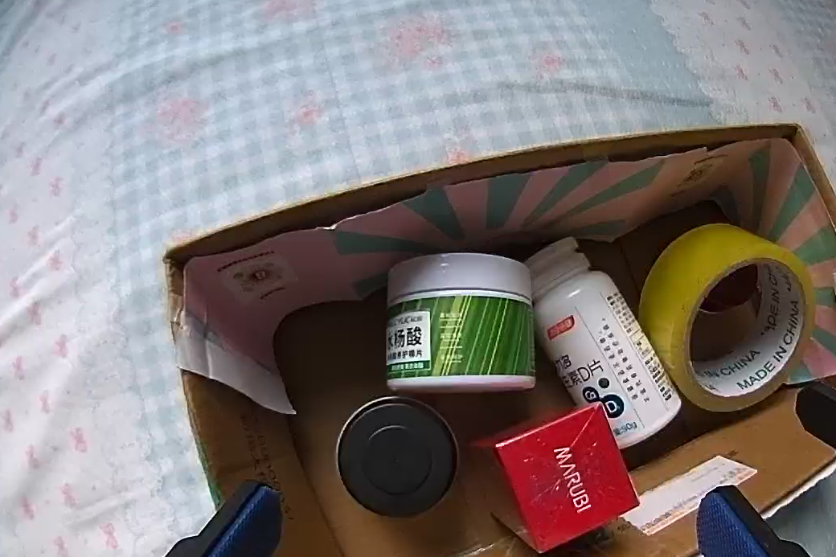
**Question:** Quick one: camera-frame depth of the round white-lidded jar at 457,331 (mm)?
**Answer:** ~197 mm.

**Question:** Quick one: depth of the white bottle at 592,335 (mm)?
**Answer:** ~230 mm.

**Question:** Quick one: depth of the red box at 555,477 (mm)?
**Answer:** ~160 mm.

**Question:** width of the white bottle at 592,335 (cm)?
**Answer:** ~5 cm.

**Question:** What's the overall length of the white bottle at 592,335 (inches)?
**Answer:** ~4 in.

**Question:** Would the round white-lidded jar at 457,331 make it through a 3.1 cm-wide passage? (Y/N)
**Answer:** N.

